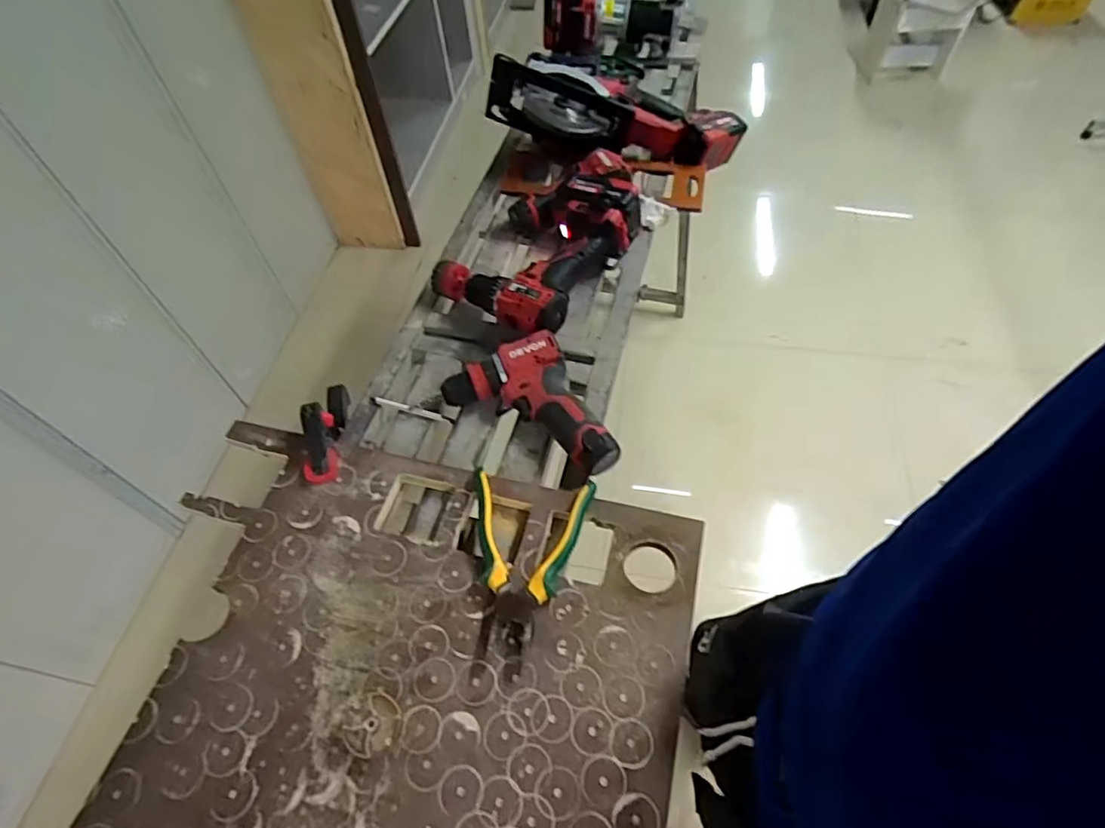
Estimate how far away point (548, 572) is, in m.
0.55
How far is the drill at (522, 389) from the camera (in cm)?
67.4
